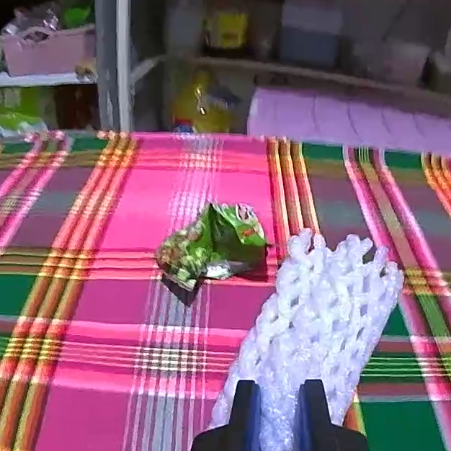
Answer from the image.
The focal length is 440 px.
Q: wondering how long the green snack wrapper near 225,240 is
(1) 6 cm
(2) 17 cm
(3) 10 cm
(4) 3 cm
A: (1)
